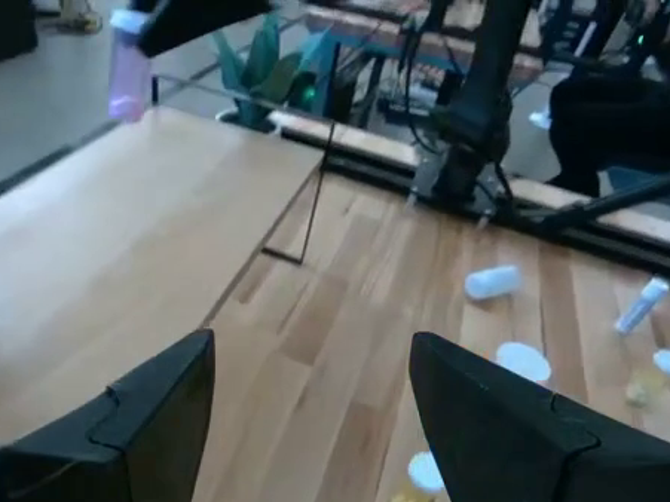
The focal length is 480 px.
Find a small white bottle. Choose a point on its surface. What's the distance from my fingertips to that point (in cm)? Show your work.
Where the fingertips would meet: at (322, 355), depth ≈ 11.0 cm
Small white bottle: at (655, 290), depth ≈ 52.7 cm
Ahead = object depth - fingertip depth = 52.7 - 11.0 = 41.7 cm
Right of the fingertips ≈ 40.9 cm
Down from the fingertips ≈ 0.2 cm
Total distance = √(ahead² + right² + down²) = √(41.7² + 40.9² + 0.2²) = 58.4 cm
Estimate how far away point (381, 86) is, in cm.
274.6
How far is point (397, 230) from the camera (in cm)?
67.4
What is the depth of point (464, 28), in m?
1.657
